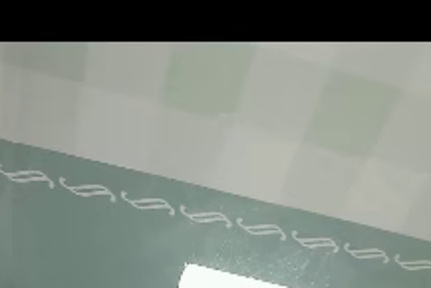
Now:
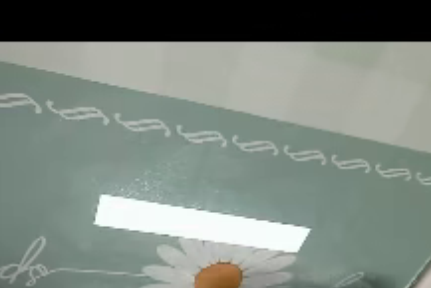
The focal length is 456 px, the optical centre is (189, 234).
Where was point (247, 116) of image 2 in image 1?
[359, 226]
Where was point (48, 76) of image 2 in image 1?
[184, 186]
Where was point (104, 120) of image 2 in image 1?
[227, 223]
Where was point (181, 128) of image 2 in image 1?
[296, 233]
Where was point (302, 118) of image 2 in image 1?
[415, 230]
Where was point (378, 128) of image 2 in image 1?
out of view
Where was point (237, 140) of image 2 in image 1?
[348, 247]
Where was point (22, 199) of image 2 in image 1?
[145, 286]
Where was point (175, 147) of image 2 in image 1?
[288, 250]
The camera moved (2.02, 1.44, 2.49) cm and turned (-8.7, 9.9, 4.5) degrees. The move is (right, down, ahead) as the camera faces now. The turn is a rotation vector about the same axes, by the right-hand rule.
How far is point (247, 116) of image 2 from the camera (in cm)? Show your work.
Match in image 1: (359, 226)
Lens distortion: small
Without the rotation = (359, 226) rotated by (8.7, -9.9, -4.5) degrees = (272, 148)
Shift in y = 148 - 116 = 32 px
Pixels from centre = 148 - 234 = -86 px
Depth = (focal length × move down - pixels from centre × move ahead) / shift = (456 × 1.44 - (-86) × 2.49) / 32 = (656.64 - (-214.14)) / 32 = 870.78 / 32 = 27.2 cm
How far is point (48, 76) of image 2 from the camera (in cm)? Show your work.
Match in image 1: (184, 186)
Lens distortion: small
Without the rotation = (184, 186) rotated by (8.7, -9.9, -4.5) degrees = (96, 116)
Shift in x = 96 - 48 = 48 px
Pixels from centre = 96 - 189 = -93 px
Depth = (focal length × move right - pixels from centre × move ahead) / shift = (456 × 2.02 - (-93) × 2.49) / 48 = (921.12 - (-231.57)) / 48 = 1152.69 / 48 = 24.0 cm
